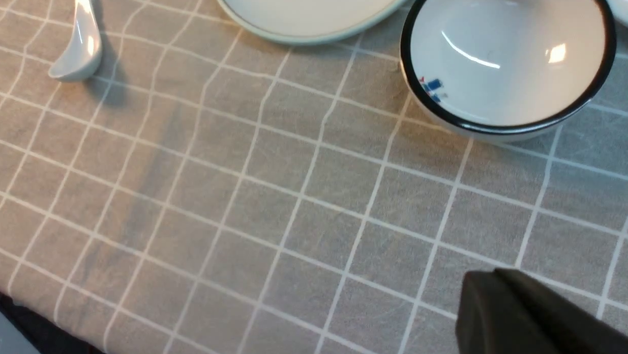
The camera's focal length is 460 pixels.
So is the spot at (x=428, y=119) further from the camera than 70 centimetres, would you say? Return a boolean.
False
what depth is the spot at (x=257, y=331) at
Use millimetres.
Approximately 306 millimetres.
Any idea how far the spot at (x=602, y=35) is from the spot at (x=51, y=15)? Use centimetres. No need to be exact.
Somewhere around 44 centimetres.
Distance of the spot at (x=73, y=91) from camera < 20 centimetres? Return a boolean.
False
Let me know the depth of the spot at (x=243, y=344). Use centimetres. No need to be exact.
31 centimetres.
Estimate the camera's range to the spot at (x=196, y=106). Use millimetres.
About 363 millimetres.
